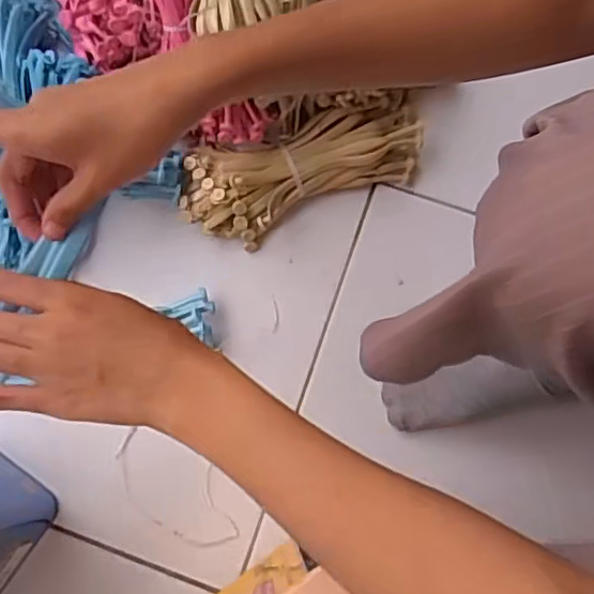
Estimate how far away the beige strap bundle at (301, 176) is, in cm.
64.3
